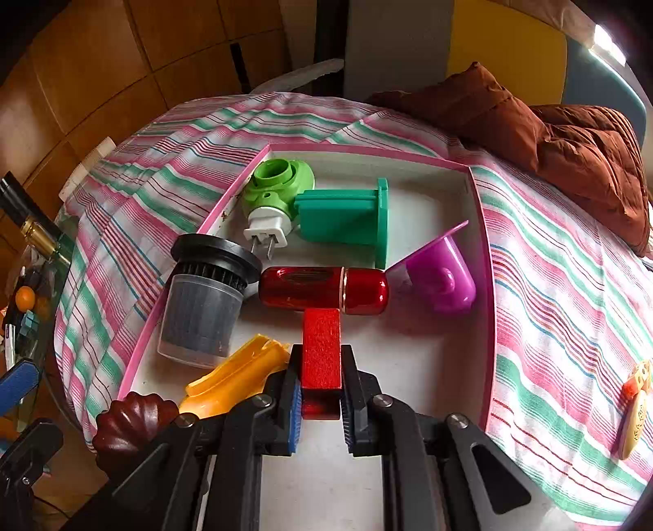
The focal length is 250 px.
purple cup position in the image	[443, 277]
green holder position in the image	[346, 218]
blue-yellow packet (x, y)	blue-yellow packet not found
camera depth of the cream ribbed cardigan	cream ribbed cardigan not found
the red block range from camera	9.8 centimeters
